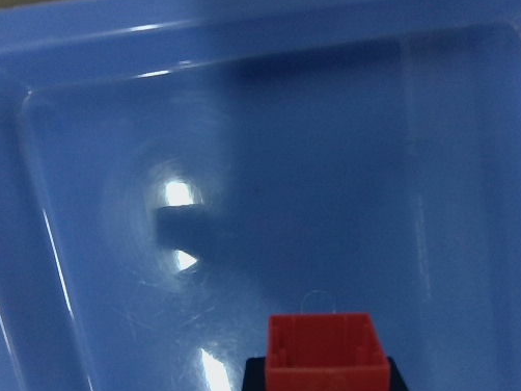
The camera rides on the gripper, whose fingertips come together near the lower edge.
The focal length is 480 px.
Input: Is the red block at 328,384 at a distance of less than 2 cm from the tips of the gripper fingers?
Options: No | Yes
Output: No
